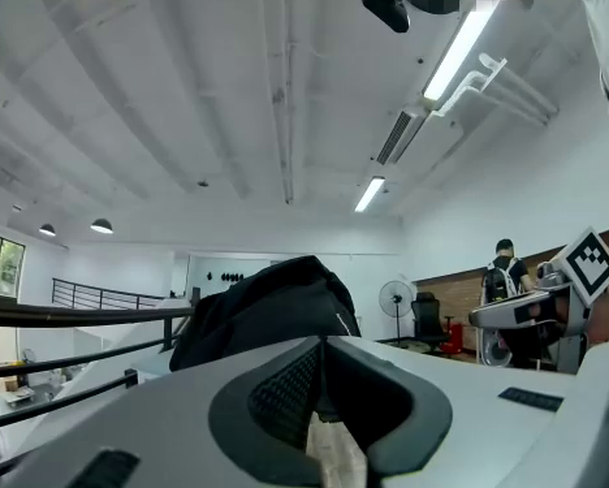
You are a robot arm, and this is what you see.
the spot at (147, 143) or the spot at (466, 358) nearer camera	the spot at (466, 358)
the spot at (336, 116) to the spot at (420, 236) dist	3.0 metres
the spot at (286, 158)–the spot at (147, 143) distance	2.6 metres
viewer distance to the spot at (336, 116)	2.4 metres
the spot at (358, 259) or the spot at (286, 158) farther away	the spot at (358, 259)
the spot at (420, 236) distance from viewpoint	3.9 metres
